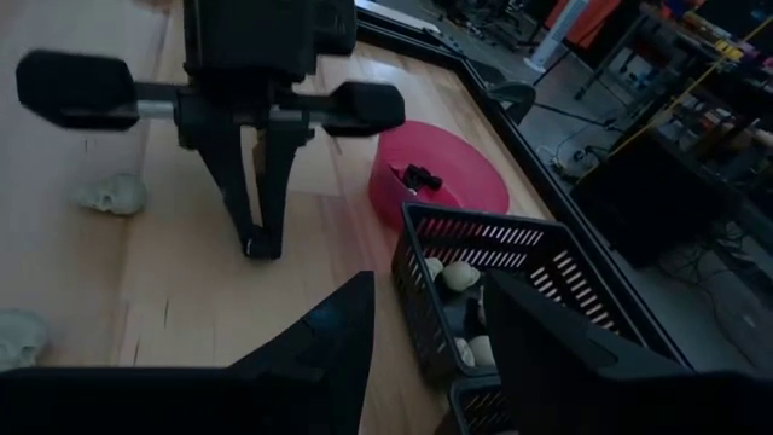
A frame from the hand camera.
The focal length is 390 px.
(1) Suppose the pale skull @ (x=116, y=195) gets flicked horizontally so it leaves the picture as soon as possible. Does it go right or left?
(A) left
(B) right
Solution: (A) left
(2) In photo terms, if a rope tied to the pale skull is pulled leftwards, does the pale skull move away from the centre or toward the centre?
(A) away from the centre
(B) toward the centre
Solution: (A) away from the centre
